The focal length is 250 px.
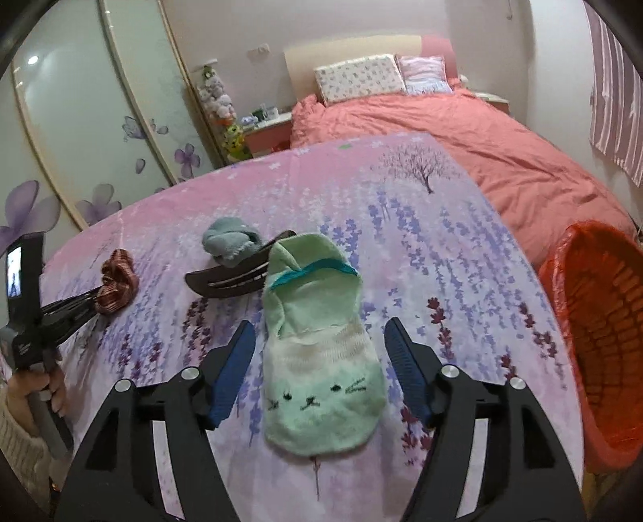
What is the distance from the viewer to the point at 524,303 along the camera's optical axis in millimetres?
131

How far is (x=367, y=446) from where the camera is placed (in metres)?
0.103

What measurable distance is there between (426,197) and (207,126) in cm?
240.1

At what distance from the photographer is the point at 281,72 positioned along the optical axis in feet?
5.476

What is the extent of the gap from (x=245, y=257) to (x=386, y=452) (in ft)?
0.538

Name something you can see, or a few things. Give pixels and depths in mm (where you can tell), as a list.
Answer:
- pink bedsheet (362, 192): 256 mm
- grey-blue sock (228, 241): 179 mm
- brown hair clip (224, 277): 191 mm
- pale green cat-face sock (316, 362): 136 mm
- red basket (602, 320)

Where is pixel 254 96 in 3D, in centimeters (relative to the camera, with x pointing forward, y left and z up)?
(180.7, 59.9, 146.5)

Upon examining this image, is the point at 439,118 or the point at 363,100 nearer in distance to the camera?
the point at 439,118

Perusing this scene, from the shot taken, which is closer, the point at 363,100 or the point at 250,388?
the point at 250,388

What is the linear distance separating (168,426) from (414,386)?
79 millimetres

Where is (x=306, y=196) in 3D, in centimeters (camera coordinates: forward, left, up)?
(27.3, 1.7, 7.3)

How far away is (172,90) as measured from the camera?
1383 millimetres

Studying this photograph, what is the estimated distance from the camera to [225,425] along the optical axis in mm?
123

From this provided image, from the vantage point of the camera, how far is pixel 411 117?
1.194 m

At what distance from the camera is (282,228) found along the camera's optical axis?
0.242 m

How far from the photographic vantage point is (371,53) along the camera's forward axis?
148.6 cm

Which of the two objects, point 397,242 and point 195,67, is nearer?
point 397,242

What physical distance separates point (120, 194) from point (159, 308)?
1306 millimetres
